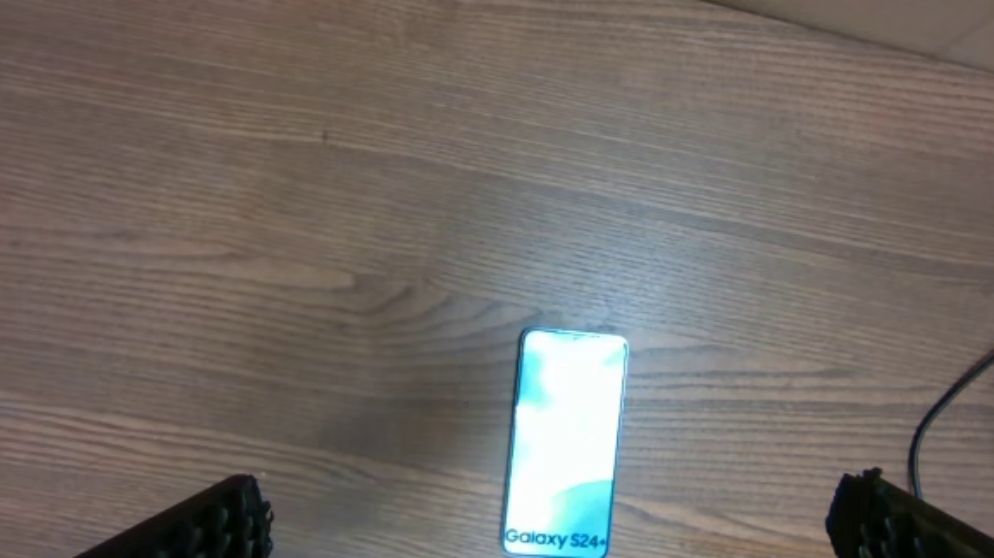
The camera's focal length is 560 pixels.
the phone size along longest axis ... 156 millimetres
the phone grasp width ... 75 millimetres
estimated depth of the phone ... 388 millimetres
